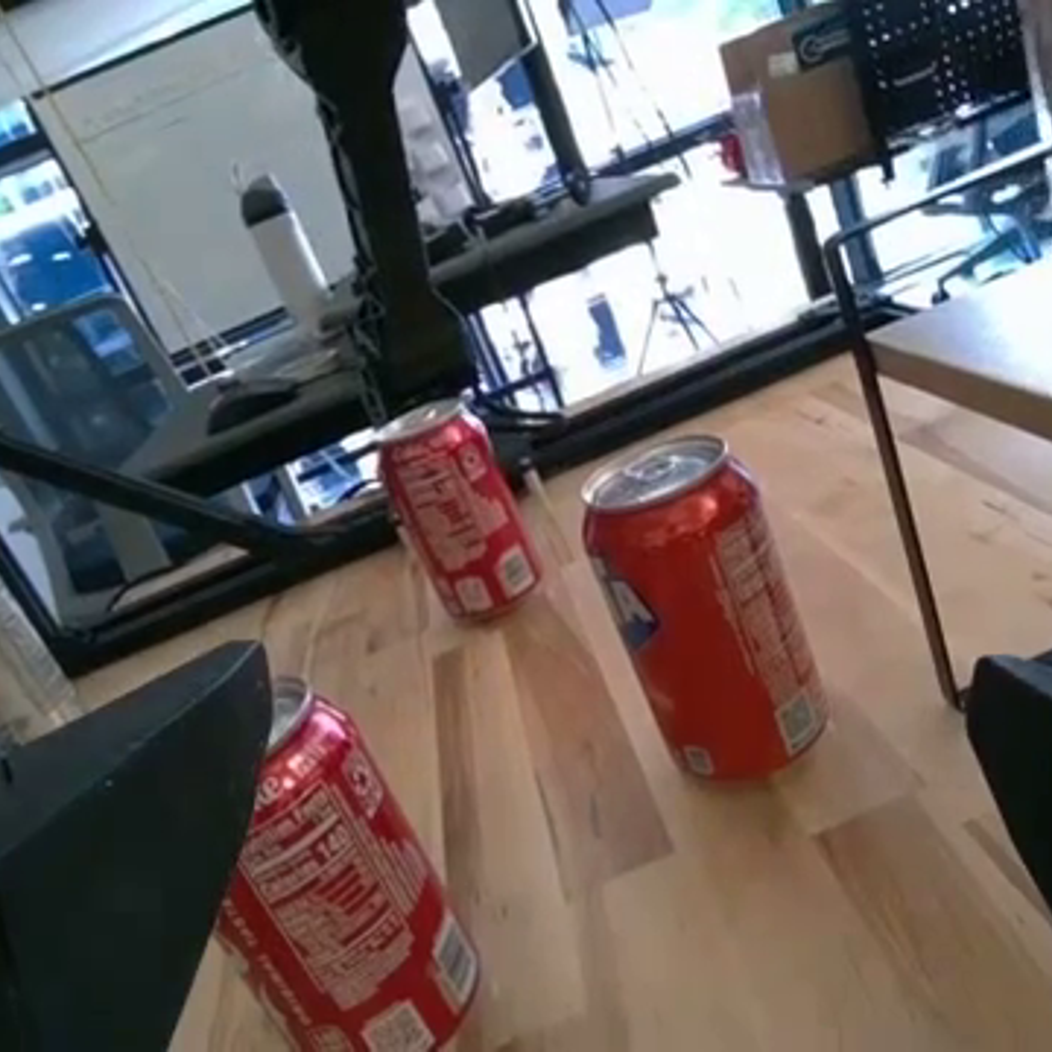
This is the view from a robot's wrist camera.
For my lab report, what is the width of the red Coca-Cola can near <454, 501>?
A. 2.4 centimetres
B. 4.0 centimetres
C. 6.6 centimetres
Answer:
C
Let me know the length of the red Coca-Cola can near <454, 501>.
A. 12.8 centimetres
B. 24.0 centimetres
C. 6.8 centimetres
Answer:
A
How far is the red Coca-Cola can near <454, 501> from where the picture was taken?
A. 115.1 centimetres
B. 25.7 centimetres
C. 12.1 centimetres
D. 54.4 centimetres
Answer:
D
